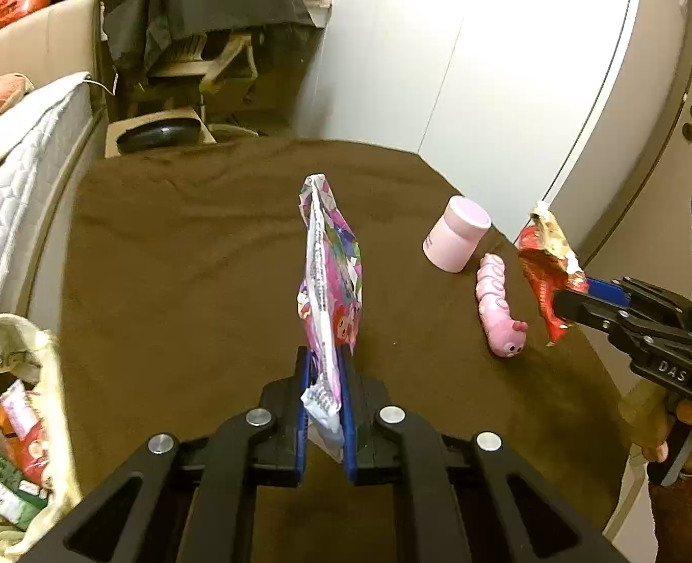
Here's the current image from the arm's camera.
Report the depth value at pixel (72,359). I'd say 14.6cm.
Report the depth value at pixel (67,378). I'd say 13.6cm.
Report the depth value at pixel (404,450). I'd say 6.6cm.
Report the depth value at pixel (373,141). I'd say 99.0cm.
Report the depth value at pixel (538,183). I'd say 51.6cm.
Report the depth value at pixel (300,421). I'd say 7.9cm.
